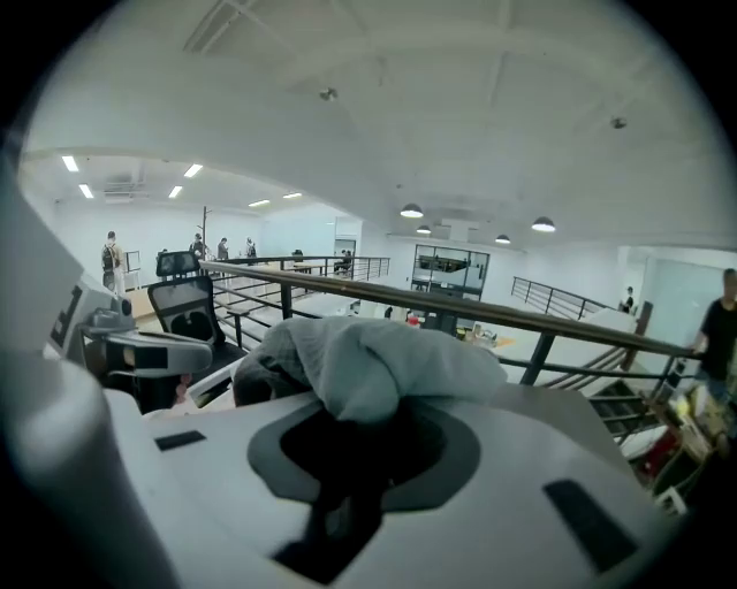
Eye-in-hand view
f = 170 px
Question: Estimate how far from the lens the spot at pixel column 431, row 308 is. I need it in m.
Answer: 0.72

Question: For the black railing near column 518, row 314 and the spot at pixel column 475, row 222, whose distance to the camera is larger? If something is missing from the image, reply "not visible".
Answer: spot at pixel column 475, row 222

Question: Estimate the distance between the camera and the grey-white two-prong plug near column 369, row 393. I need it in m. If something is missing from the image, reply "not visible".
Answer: not visible

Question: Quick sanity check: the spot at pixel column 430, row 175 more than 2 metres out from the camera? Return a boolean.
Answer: true

